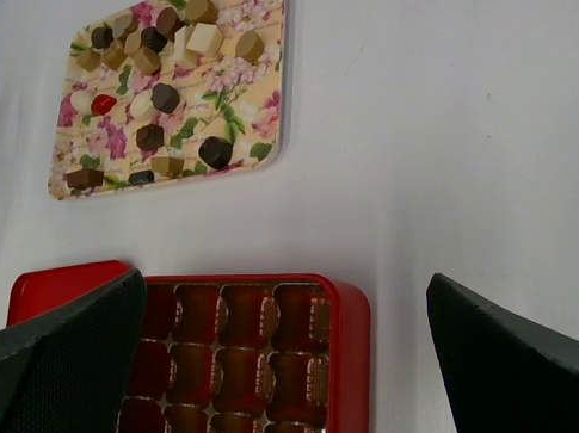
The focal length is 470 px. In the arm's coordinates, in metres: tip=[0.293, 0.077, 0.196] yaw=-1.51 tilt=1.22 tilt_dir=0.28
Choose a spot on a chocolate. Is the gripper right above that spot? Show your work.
Chocolate: at (215, 150)
Spot straight below the gripper: (428, 326)
Gap right in the picture: about -0.165 m
Gap up in the picture: about 0.151 m
Picture right, in the arm's axes = (cos(yaw), sin(yaw)) = (cos(-1.51), sin(-1.51)) = (0.061, -0.998)
Picture up, in the arm's axes = (-sin(yaw), cos(yaw)) = (0.998, 0.061)
Move = gap right * picture right + gap up * picture up = -0.165 * (0.061, -0.998) + 0.151 * (0.998, 0.061) = (0.141, 0.174) m
Target = tip + move = (0.293, 0.077) + (0.141, 0.174) = (0.434, 0.251) m
Length of the move = sqrt(0.141^2 + 0.174^2) = 0.224 m
Lined up (within 0.02 m)? 0.224 >= 0.02, so no
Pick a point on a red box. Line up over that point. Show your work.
Red box: at (310, 315)
Spot straight below the gripper: (428, 326)
Gap right in the picture: about -0.078 m
Gap up in the picture: about 0.009 m
Picture right, in the arm's axes = (cos(yaw), sin(yaw)) = (cos(-1.51), sin(-1.51)) = (0.061, -0.998)
Picture up, in the arm's axes = (-sin(yaw), cos(yaw)) = (0.998, 0.061)
Move = gap right * picture right + gap up * picture up = -0.078 * (0.061, -0.998) + 0.009 * (0.998, 0.061) = (0.004, 0.078) m
Target = tip + move = (0.293, 0.077) + (0.004, 0.078) = (0.297, 0.155) m
Length of the move = sqrt(0.004^2 + 0.078^2) = 0.078 m
Already lined up (within 0.02 m)? 0.078 >= 0.02, so no
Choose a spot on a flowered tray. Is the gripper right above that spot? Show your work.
Flowered tray: at (232, 94)
Spot straight below the gripper: (428, 326)
Gap right in the picture: about -0.158 m
Gap up in the picture: about 0.209 m
Picture right, in the arm's axes = (cos(yaw), sin(yaw)) = (cos(-1.51), sin(-1.51)) = (0.061, -0.998)
Picture up, in the arm's axes = (-sin(yaw), cos(yaw)) = (0.998, 0.061)
Move = gap right * picture right + gap up * picture up = -0.158 * (0.061, -0.998) + 0.209 * (0.998, 0.061) = (0.199, 0.170) m
Target = tip + move = (0.293, 0.077) + (0.199, 0.170) = (0.492, 0.247) m
Length of the move = sqrt(0.199^2 + 0.170^2) = 0.262 m
Lined up (within 0.02 m)? 0.262 >= 0.02, so no
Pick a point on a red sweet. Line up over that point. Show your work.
Red sweet: at (104, 103)
Spot straight below the gripper: (428, 326)
Gap right in the picture: about -0.323 m
Gap up in the picture: about 0.244 m
Picture right, in the arm's axes = (cos(yaw), sin(yaw)) = (cos(-1.51), sin(-1.51)) = (0.061, -0.998)
Picture up, in the arm's axes = (-sin(yaw), cos(yaw)) = (0.998, 0.061)
Move = gap right * picture right + gap up * picture up = -0.323 * (0.061, -0.998) + 0.244 * (0.998, 0.061) = (0.224, 0.337) m
Target = tip + move = (0.293, 0.077) + (0.224, 0.337) = (0.517, 0.414) m
Length of the move = sqrt(0.224^2 + 0.337^2) = 0.405 m
Already lined up (within 0.02 m)? 0.405 >= 0.02, so no
